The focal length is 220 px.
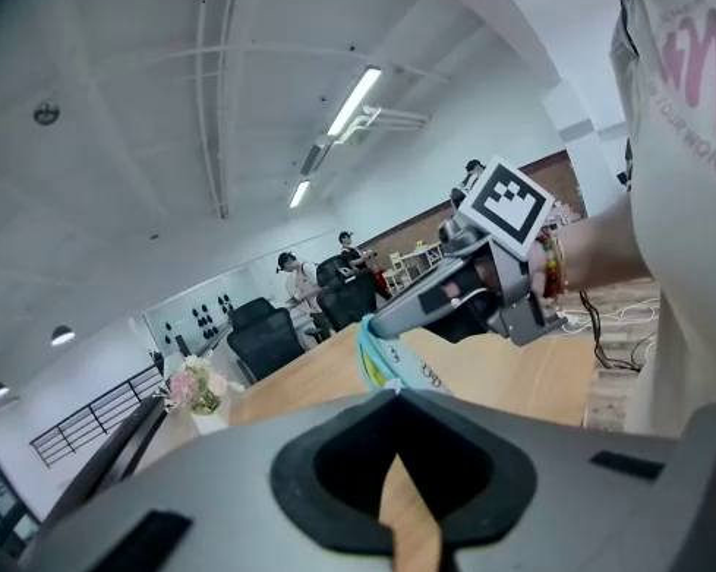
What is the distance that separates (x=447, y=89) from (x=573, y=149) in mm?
1985

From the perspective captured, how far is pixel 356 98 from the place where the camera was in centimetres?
205.6

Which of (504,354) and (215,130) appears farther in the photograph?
(215,130)

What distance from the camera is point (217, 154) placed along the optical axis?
107.59 inches

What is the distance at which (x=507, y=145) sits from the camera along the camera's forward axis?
2.21m

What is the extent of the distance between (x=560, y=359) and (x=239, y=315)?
6.018 feet

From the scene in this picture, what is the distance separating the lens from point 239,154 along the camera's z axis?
310.8 cm

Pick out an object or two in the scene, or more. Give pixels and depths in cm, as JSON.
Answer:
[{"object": "teal zipper", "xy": [371, 348], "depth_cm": 19.8}]

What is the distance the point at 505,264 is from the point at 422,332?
2.266 ft

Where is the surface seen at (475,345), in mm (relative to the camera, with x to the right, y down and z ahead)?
(326, 173, 552)

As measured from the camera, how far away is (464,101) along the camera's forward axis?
2321 mm

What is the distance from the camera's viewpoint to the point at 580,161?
158.9cm

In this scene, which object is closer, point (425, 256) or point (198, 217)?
point (425, 256)

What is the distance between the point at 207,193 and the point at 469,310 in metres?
5.05

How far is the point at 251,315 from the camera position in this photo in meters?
1.64

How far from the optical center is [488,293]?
17.2cm

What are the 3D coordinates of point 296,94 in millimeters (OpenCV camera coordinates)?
(-892, -2479, 2309)

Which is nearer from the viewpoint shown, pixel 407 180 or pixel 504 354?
pixel 504 354
